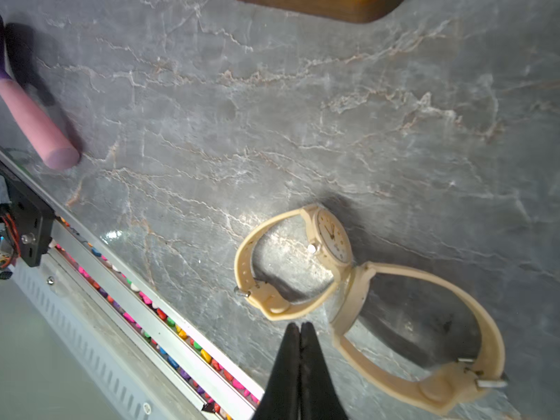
Input: Please compare the spot at pixel (151, 284) and the spot at pixel (419, 279) and say which is nearer to the camera.
1) the spot at pixel (419, 279) 2) the spot at pixel (151, 284)
Output: 1)
Input: is the spot at pixel (192, 81) closer than 3.1 inches to the camera
1) Yes 2) No
Output: 2)
Input: If you stretched a string from the spot at pixel (192, 81) straight to the spot at pixel (151, 284), how long would it be?
1) 3.5 inches 2) 6.2 inches
Output: 2)
